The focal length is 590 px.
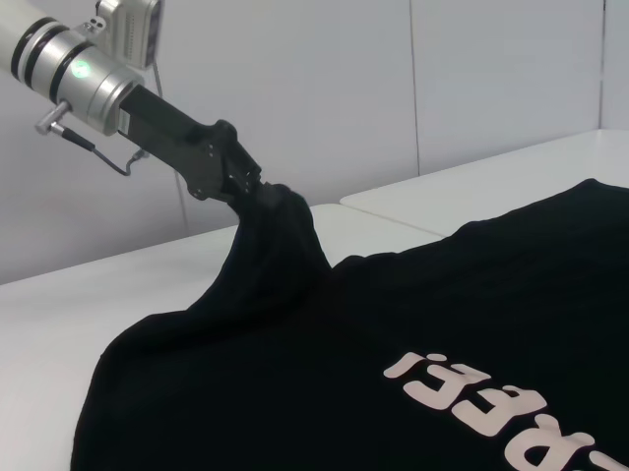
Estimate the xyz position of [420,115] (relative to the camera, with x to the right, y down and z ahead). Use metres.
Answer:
(0.172, -0.195, 0.967)

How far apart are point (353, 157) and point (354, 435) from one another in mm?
637

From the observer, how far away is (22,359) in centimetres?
49.8

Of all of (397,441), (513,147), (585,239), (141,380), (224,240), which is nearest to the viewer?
(397,441)

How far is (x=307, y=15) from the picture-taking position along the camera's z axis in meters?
0.844

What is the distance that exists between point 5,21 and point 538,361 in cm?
48.3

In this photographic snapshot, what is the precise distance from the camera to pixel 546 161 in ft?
3.116

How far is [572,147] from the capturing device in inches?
40.50

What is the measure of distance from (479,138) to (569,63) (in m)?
0.217

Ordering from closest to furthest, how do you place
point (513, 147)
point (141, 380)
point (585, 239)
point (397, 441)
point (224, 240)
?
point (397, 441) → point (141, 380) → point (585, 239) → point (224, 240) → point (513, 147)

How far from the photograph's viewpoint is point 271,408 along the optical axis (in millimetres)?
383

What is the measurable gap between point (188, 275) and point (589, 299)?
1.280 feet

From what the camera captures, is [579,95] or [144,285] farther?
[579,95]

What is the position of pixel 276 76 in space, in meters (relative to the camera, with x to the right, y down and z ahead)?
(-0.054, -0.226, 0.849)

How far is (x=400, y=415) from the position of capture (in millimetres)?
361

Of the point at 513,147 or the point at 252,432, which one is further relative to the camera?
the point at 513,147

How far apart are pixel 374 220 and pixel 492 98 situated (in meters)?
0.408

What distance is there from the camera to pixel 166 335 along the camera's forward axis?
47.5 cm

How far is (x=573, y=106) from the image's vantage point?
1.093 metres

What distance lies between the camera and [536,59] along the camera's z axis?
103.1cm

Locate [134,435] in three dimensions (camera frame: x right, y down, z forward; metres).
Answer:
(-0.111, 0.123, 0.371)

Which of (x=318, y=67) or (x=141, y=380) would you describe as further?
(x=318, y=67)

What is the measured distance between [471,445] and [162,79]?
626 millimetres
